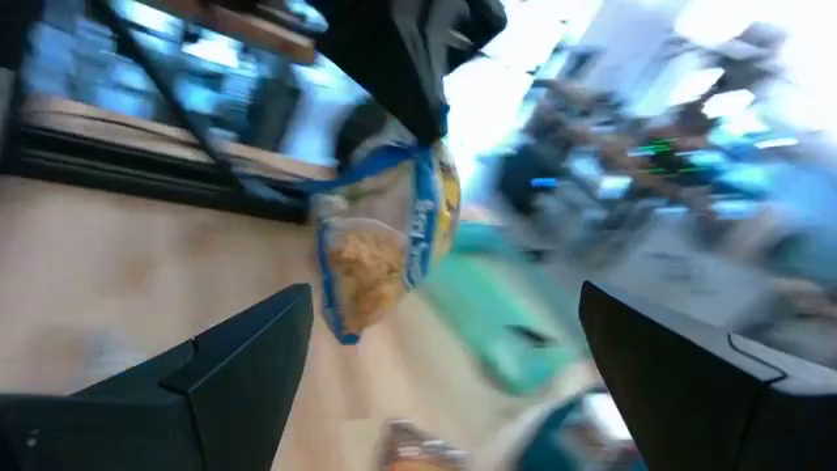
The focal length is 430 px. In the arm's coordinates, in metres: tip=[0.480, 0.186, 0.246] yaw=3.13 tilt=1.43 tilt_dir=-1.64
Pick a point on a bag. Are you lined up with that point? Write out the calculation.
Bag: pixel (387, 207)
Where the gripper would land if it went straight down: below the image
Error right in the image ≈ -0.016 m
Error up in the image ≈ 0.088 m
Image right, in the arm's axes = (cos(yaw), sin(yaw)) = (cos(3.13), sin(3.13)) = (-1.000, 0.012)
Image up, in the arm's axes = (-sin(yaw), cos(yaw)) = (-0.012, -1.000)
Move = error right · image right + error up · image up = -0.016 · (-1.000, 0.012) + 0.088 · (-0.012, -1.000) = (0.015, -0.088) m
Target = tip + move = (0.480, 0.186) + (0.015, -0.088) = (0.495, 0.098) m
Length of the move = √(0.015² + (-0.088)²) = 0.089 m
Lined up (within 0.02 m)? 0.089 ≥ 0.02, so no
